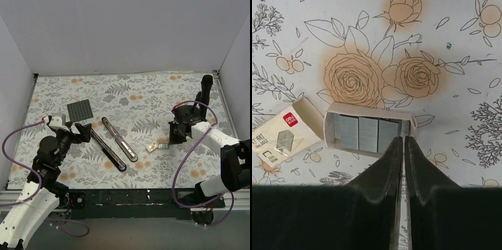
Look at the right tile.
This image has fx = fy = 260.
Question: How far should you strafe to line up with the whitish staple tray seen at (x=368, y=130)? Answer in centimetres.
Answer: left: 2.3 cm

Question: distance from camera to the whitish staple tray seen at (x=368, y=130)? Answer in centimetres.
Answer: 16.5 cm

